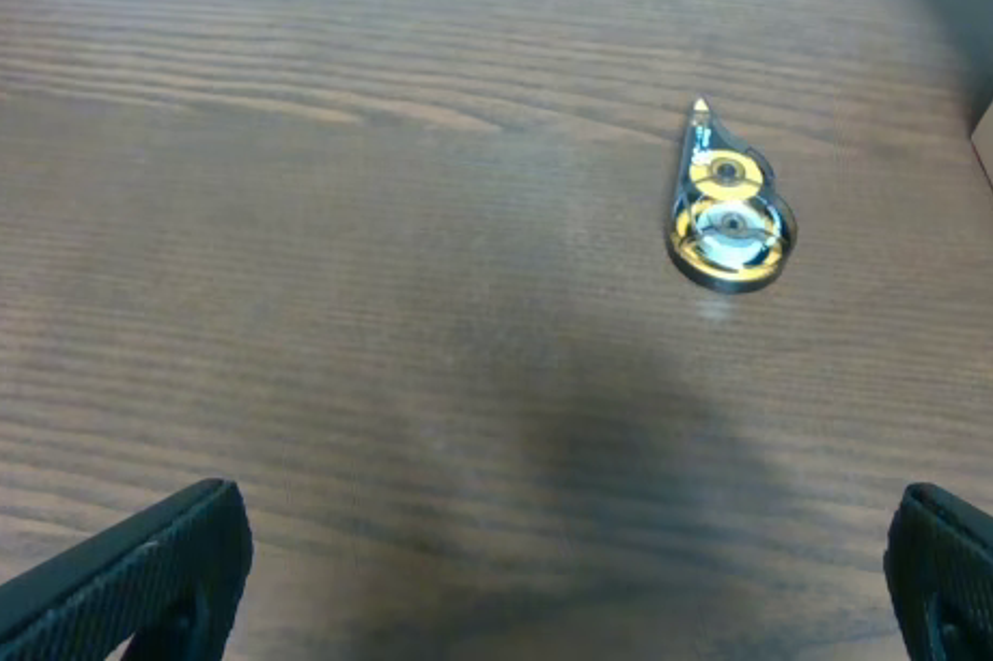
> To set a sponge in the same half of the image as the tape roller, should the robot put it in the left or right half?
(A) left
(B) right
(B) right
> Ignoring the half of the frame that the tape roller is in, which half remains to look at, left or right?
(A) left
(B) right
(A) left
